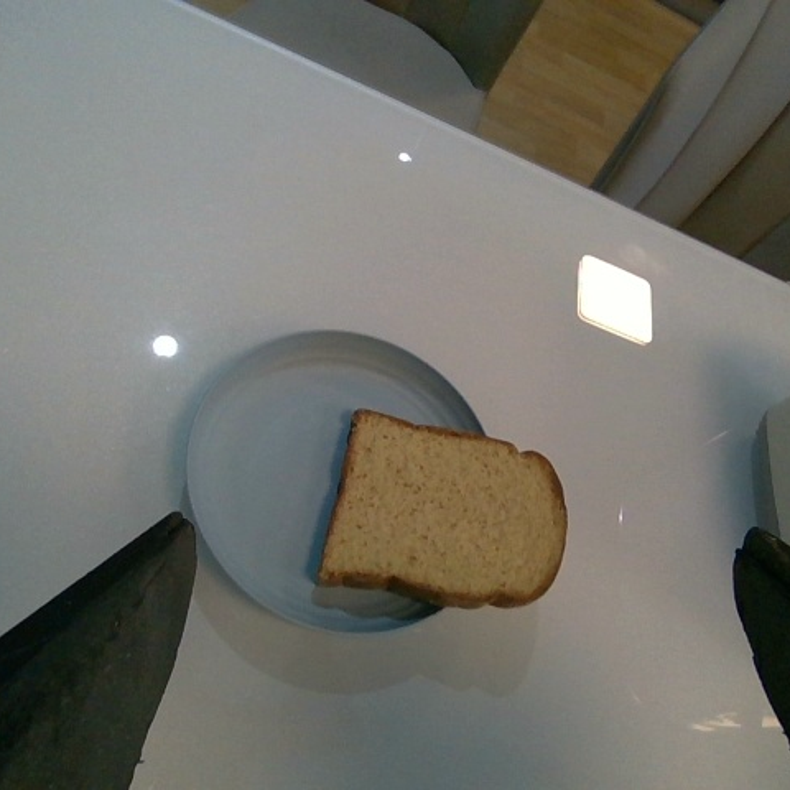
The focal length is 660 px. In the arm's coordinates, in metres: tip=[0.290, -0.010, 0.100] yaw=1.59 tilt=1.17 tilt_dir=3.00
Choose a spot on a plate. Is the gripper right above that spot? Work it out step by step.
Plate: at (269, 432)
Going straight down, the gripper lands at: (191, 755)
Error right in the picture ≈ 0.010 m
Error up in the picture ≈ 0.179 m
Picture right, in the arm's axes = (cos(yaw), sin(yaw)) = (cos(1.59), sin(1.59)) = (-0.019, 1.000)
Picture up, in the arm's axes = (-sin(yaw), cos(yaw)) = (-1.000, -0.019)
Move = error right × picture right + error up × picture up = 0.010 × (-0.019, 1.000) + 0.179 × (-1.000, -0.019) = (-0.179, 0.007) m
New position = tip + move = (0.290, -0.010) + (-0.179, 0.007) = (0.111, -0.003) m
Distance to move = √((-0.179)² + 0.007²) = 0.179 m
Lined up (within 0.02 m)? 0.179 ≥ 0.02, so no
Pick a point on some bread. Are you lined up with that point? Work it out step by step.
Bread: at (448, 517)
Going straight down, the gripper lands at: (191, 755)
Error right in the picture ≈ 0.116 m
Error up in the picture ≈ 0.127 m
Picture right, in the arm's axes = (cos(yaw), sin(yaw)) = (cos(1.59), sin(1.59)) = (-0.019, 1.000)
Picture up, in the arm's axes = (-sin(yaw), cos(yaw)) = (-1.000, -0.019)
Move = error right × picture right + error up × picture up = 0.116 × (-0.019, 1.000) + 0.127 × (-1.000, -0.019) = (-0.129, 0.114) m
New position = tip + move = (0.290, -0.010) + (-0.129, 0.114) = (0.161, 0.104) m
Distance to move = √((-0.129)² + 0.114²) = 0.172 m
Lined up (within 0.02 m)? 0.172 ≥ 0.02, so no
